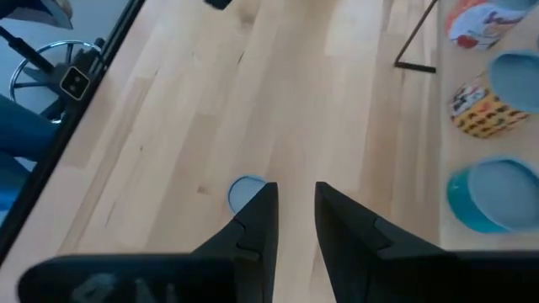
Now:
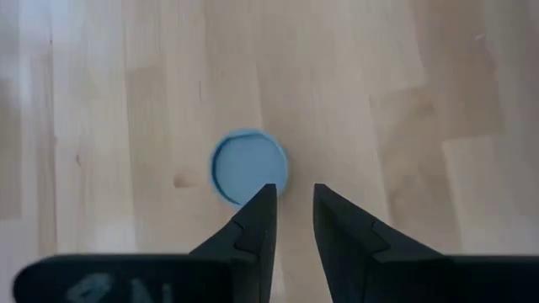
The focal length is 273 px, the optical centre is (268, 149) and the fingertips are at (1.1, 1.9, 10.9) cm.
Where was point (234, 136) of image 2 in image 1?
[249, 176]
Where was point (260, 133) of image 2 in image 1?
[263, 180]
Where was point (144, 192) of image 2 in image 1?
[176, 187]
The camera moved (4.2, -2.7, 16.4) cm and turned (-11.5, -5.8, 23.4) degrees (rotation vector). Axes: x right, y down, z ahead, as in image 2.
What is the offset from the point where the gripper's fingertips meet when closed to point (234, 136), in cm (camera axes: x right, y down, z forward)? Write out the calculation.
In image 1: (249, 176)
Lens distortion: small
With the camera's turn undone = (249, 176) rotated by (11.5, 5.8, -23.4) degrees = (277, 122)
Disparity in x = 277 − 234 = 43 px
Pixels from centre = 277 − 268 = 9 px
Depth = (focal length × move right − pixels from centre × move ahead) / disparity = (273 × 4.2 − 9 × 16.4) / 43 = (1146.6 − 147.6) / 43 = 999 / 43 = 23.2 cm
Right of the camera = (x − centre x) × depth / focal length = (234 − 268) × 23.2 / 273 = -2.9 cm
Down from the camera = (y − centre y) × depth / focal length = (136 − 149) × 23.2 / 273 = -1.1 cm
Offset = (right, down, depth) − fingertips = (-2.9, -1.1, 23.2) − (1.1, 1.9, 10.9) = (-4.0, -3.0, 12.3) cm
Between the fingers? no
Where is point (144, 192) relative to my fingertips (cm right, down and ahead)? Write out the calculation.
In image 1: (176, 187)
Lens distortion: small
With the camera's turn undone = (176, 187) rotated by (11.5, 5.8, -23.4) degrees = (217, 160)
Disparity in x = 217 − 144 = 73 px
Pixels from centre = 217 − 268 = -51 px
Depth = (focal length × move right − pixels from centre × move ahead) / disparity = (273 × 4.2 − (-51) × 16.4) / 73 = (1146.6 − (-836.4)) / 73 = 1983 / 73 = 27.2 cm
Right of the camera = (x − centre x) × depth / focal length = (144 − 268) × 27.2 / 273 = -12.4 cm
Down from the camera = (y − centre y) × depth / focal length = (192 − 149) × 27.2 / 273 = 4.3 cm
Offset = (right, down, depth) − fingertips = (-12.4, 4.3, 27.2) − (1.1, 1.9, 10.9) = (-13.5, 2.4, 16.3) cm
Between the fingers? no
